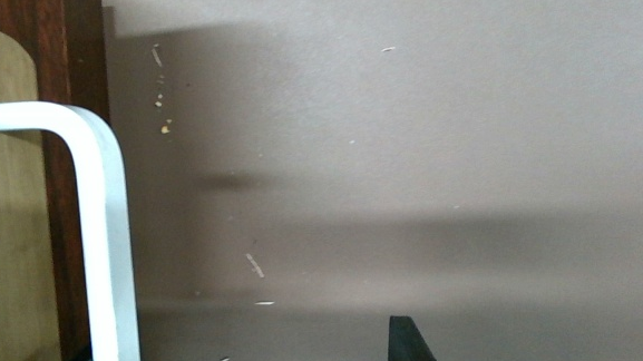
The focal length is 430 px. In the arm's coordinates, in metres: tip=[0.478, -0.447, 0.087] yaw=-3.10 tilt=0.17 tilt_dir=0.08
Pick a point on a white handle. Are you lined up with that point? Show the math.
White handle: at (89, 138)
Spot straight below the gripper: (299, 251)
Gap right in the picture ≈ -0.034 m
Gap up in the picture ≈ 0.073 m
Picture right, in the arm's axes = (cos(yaw), sin(yaw)) = (cos(-3.10), sin(-3.10)) = (-0.999, -0.042)
Picture up, in the arm's axes = (-sin(yaw), cos(yaw)) = (0.042, -0.999)
Move = gap right × picture right + gap up × picture up = -0.034 × (-0.999, -0.042) + 0.073 × (0.042, -0.999) = (0.037, -0.071) m
Target = tip + move = (0.478, -0.447) + (0.037, -0.071) = (0.515, -0.518) m
Distance to move = √(0.037² + (-0.071)²) = 0.080 m
Lined up (within 0.02 m)? 0.080 ≥ 0.02, so no
